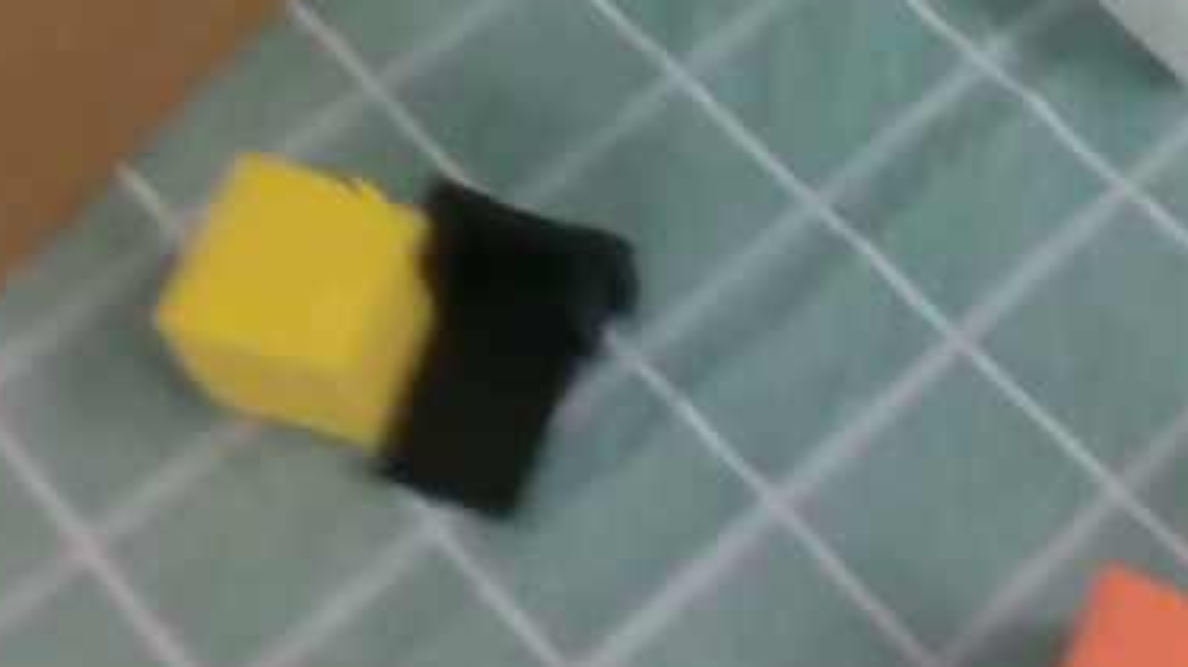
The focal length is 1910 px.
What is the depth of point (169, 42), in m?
0.399
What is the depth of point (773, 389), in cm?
38.5
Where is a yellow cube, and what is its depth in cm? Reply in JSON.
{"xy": [300, 316], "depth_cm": 35.9}
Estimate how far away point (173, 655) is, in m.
0.369
